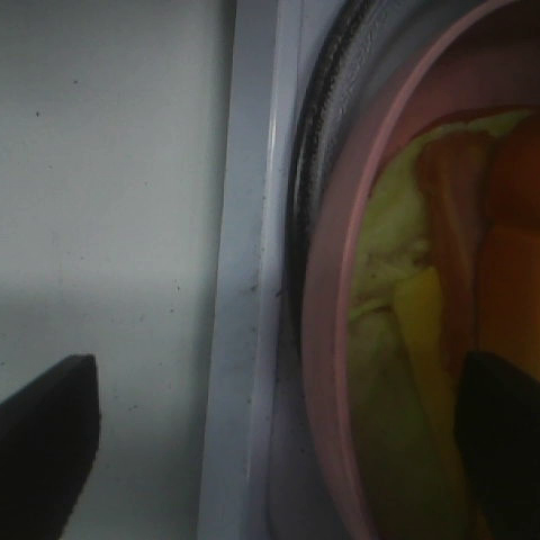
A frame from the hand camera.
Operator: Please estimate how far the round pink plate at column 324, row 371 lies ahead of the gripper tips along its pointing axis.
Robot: In the gripper's forward direction, the gap from the tips to the round pink plate at column 324, row 371 measures 0.6 inches.
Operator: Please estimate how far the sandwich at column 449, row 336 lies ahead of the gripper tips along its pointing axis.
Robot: In the gripper's forward direction, the gap from the tips to the sandwich at column 449, row 336 measures 1.5 inches.
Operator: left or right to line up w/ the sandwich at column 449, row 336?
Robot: The sandwich at column 449, row 336 lies to the gripper's right.
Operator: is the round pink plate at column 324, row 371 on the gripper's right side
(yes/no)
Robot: Yes.
